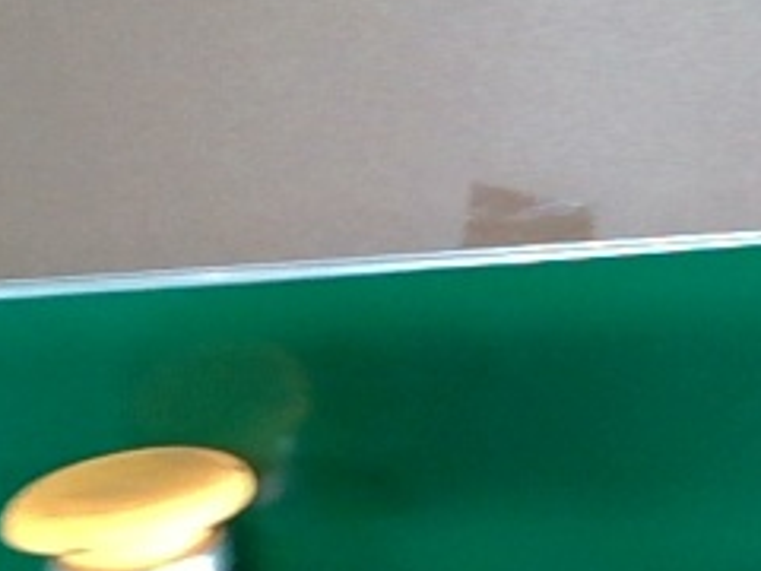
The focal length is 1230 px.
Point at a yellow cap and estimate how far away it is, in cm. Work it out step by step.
Pixel: (128, 512)
Opposite edges: (5, 540), (256, 484)
Apparent size = √((256 − 5)² + (540 − 484)²) = 257 px
True size ≈ 4.1 cm
Depth = focal length × true size ÷ apparent size = 1230 × 4.1 ÷ 257 = 19.6 cm
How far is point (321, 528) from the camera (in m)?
0.218
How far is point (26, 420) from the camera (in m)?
0.220
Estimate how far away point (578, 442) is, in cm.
21.3
